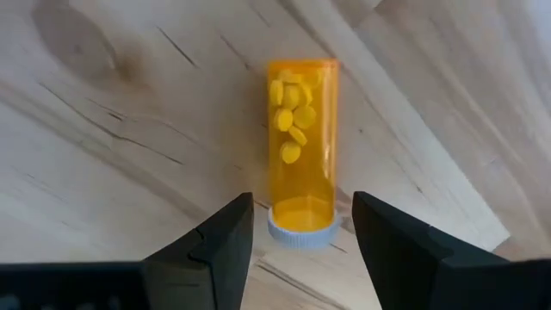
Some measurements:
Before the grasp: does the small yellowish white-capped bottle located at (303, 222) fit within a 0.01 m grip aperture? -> no
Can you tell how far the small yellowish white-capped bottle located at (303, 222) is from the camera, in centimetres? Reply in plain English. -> In camera coordinates, the small yellowish white-capped bottle located at (303, 222) has a depth of 10.5 cm.
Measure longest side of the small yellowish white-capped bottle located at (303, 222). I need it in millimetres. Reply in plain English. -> Tip to tip, the small yellowish white-capped bottle located at (303, 222) measures about 67 mm.
